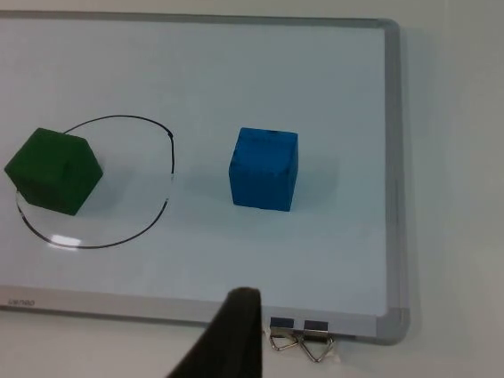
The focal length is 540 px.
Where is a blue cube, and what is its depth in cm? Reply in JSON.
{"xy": [264, 169], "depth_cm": 42.7}
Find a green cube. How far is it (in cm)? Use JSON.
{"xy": [53, 171], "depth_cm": 44.0}
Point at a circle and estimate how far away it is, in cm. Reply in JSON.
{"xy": [170, 151], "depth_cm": 51.7}
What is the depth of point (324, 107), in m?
0.546
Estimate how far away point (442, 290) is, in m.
0.415
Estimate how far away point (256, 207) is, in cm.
46.6
